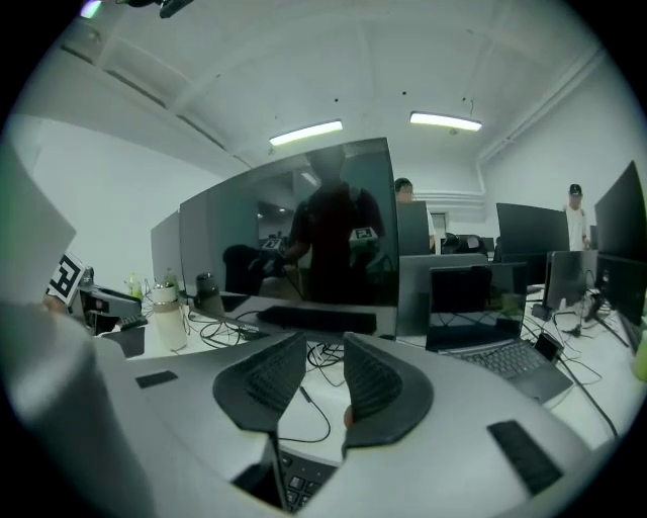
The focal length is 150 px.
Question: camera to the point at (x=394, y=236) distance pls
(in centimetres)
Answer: Approximately 22 centimetres.

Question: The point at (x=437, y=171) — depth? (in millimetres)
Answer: 2598 millimetres or so.

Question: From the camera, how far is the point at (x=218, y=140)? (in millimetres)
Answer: Estimated at 2319 millimetres.

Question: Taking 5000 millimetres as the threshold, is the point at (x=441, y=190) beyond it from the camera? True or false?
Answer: False.

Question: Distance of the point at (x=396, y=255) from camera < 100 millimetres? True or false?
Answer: False.

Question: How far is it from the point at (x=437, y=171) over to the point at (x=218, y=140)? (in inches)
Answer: approx 184 inches

